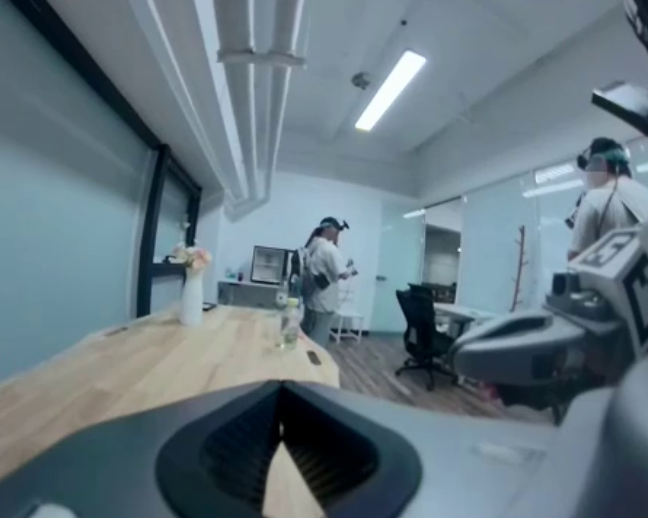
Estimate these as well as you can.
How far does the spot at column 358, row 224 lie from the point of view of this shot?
3.810 m.
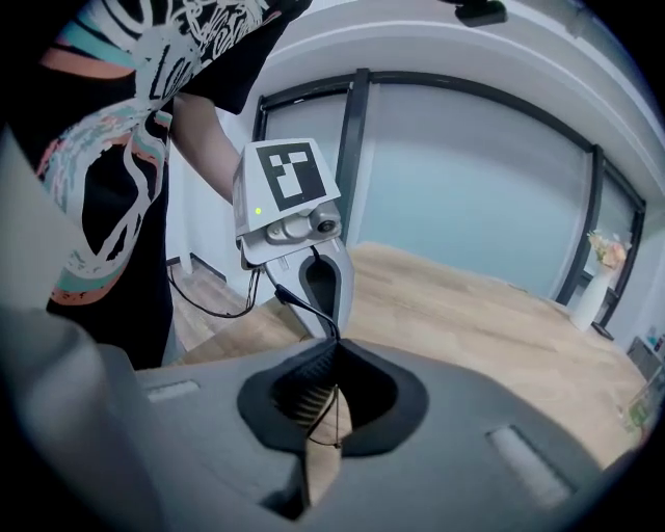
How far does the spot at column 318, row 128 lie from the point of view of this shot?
0.956 m.
